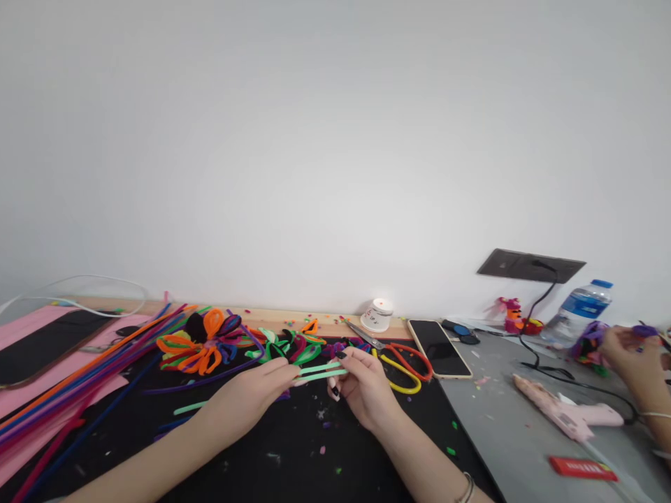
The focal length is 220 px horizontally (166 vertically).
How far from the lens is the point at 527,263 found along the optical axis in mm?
487

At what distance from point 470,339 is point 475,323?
0.090 metres

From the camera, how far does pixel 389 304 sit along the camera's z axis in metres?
0.483

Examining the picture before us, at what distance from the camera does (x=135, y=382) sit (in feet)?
1.036

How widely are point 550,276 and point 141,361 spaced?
2.774 feet

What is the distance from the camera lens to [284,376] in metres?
0.261

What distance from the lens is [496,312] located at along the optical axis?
0.571 m

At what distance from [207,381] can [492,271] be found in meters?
0.594

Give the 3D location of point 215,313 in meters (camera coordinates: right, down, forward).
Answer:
(-0.212, 0.147, 0.403)

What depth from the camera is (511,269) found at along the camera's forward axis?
487mm

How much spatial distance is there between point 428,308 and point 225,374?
499 mm

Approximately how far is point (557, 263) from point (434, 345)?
0.450m

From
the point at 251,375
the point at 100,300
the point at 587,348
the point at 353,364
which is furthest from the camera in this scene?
the point at 587,348

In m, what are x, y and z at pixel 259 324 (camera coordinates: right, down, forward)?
(-0.152, 0.199, 0.455)

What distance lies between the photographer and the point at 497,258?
0.463 m

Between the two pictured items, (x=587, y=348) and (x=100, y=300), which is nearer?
(x=100, y=300)

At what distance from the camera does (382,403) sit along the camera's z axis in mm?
258

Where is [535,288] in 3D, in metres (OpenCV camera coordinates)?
(0.567, 0.142, 0.591)

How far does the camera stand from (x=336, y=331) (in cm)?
46.9

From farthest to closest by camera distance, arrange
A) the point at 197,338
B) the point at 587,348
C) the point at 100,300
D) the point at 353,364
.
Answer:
the point at 587,348
the point at 100,300
the point at 197,338
the point at 353,364

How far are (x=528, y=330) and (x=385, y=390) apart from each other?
1.698 feet

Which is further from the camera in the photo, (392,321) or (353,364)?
(392,321)

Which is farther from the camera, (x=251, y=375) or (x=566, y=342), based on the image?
(x=566, y=342)
